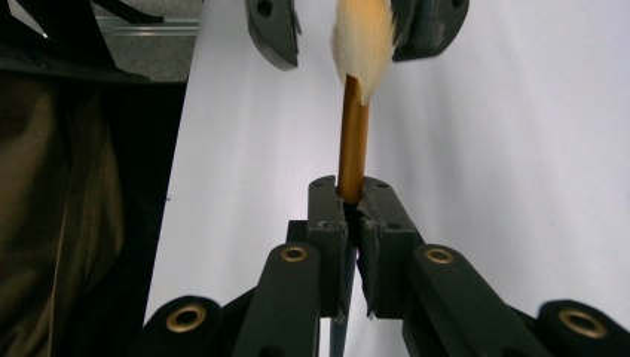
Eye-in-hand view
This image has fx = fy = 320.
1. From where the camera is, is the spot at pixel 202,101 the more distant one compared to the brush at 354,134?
Yep
